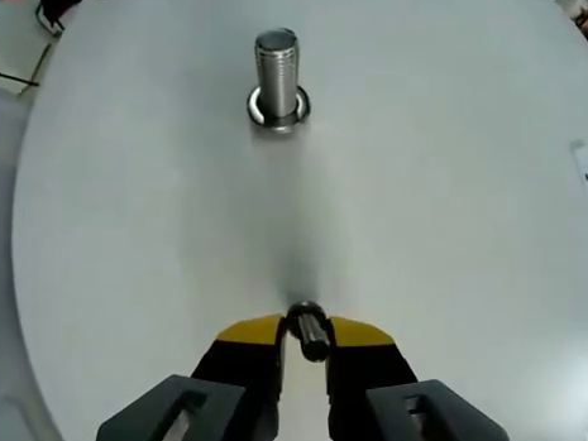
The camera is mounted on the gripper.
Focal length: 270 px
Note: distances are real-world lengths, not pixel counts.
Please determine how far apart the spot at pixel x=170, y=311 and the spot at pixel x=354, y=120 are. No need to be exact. I get 16 cm.
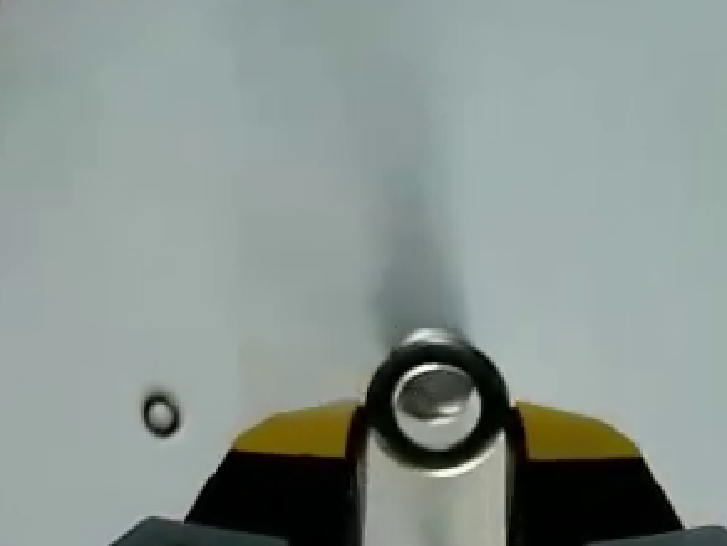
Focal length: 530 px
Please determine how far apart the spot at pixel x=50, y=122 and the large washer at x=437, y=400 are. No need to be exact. I get 24 cm.
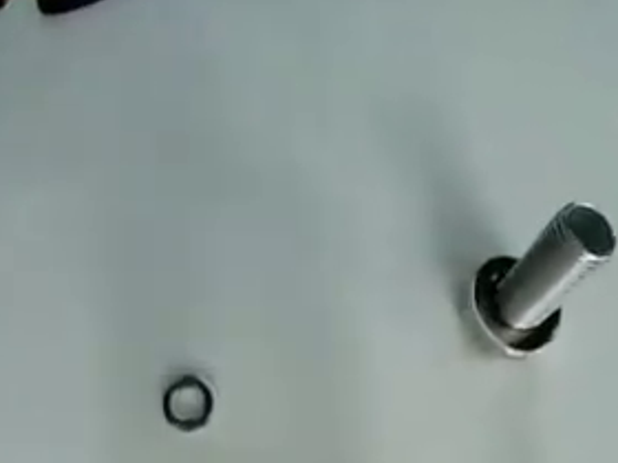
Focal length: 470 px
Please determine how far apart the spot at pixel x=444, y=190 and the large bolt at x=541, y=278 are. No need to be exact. I get 8 cm.
